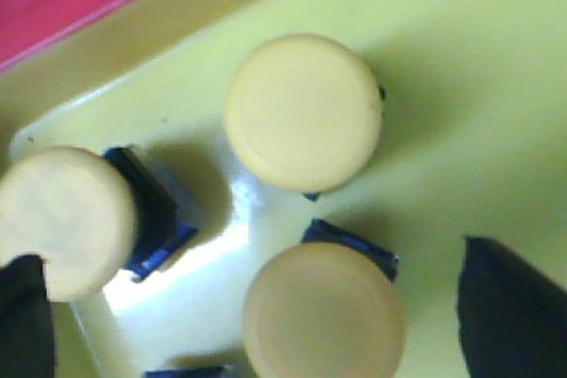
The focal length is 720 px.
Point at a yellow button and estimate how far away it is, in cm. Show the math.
Pixel: (322, 313)
Opposite edges: (244, 326), (405, 326)
Size in pixels = 405 - 244 = 161 px
Physical size ≈ 3.7 cm
Distance from the camera = focal length × physical size / size in pixels = 720 × 3.7 / 161 = 16.5 cm
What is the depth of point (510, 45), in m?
0.24
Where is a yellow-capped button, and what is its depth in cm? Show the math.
Pixel: (303, 116)
Opposite edges: (233, 77), (375, 148)
Size in pixels = √((375 - 233)² + (148 - 77)²) = 159 px
Physical size ≈ 3.8 cm
Distance from the camera = focal length × physical size / size in pixels = 720 × 3.8 / 159 = 17.2 cm
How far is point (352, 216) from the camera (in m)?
0.24
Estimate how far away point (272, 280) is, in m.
0.17
